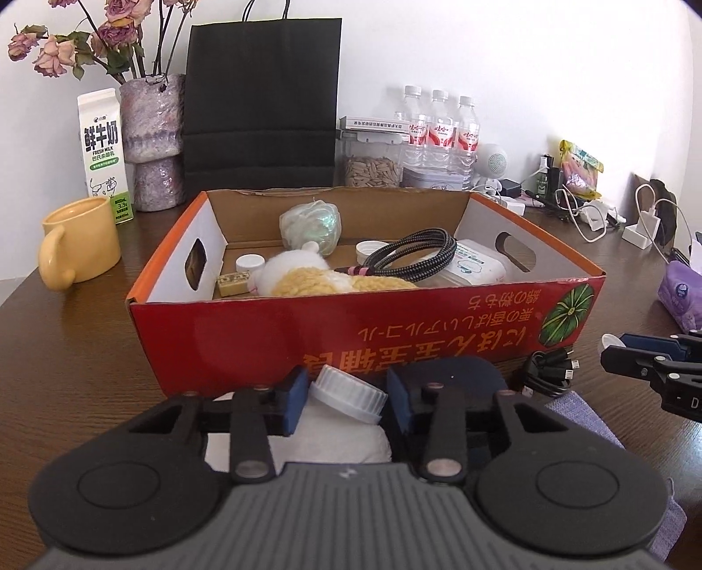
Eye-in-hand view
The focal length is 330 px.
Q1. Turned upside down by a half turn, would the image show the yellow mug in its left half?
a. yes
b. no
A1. b

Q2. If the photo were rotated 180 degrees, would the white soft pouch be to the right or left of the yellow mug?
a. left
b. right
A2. a

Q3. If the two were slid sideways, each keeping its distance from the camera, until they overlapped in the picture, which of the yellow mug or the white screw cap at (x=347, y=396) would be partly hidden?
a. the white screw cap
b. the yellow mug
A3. b

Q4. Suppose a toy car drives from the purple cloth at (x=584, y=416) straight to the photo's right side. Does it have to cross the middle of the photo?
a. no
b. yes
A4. a

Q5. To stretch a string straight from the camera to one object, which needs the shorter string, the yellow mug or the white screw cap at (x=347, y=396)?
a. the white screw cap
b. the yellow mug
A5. a

